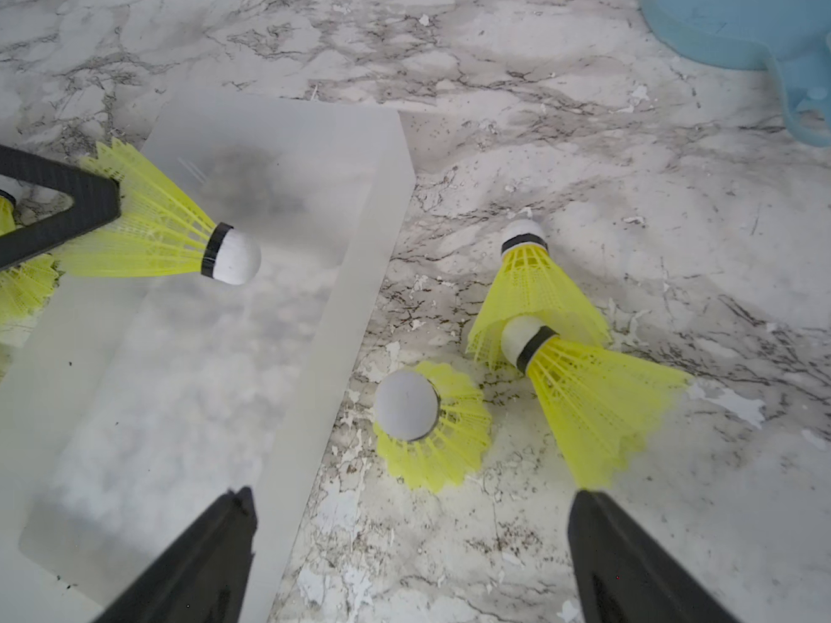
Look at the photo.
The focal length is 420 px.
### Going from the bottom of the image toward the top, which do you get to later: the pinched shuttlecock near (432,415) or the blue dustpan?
the blue dustpan

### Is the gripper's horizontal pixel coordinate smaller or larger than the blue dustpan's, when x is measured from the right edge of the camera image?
larger

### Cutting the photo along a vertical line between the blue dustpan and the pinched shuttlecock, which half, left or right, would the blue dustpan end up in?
right

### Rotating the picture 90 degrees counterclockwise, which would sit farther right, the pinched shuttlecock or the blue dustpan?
the pinched shuttlecock

